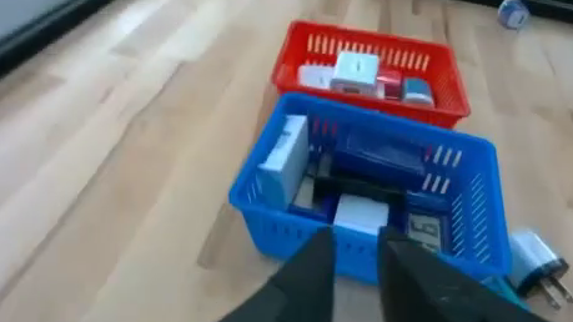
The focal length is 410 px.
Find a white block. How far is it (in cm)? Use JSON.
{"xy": [362, 212], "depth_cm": 26.7}
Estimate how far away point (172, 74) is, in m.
0.388
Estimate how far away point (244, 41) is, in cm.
45.1
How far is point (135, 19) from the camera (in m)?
0.454
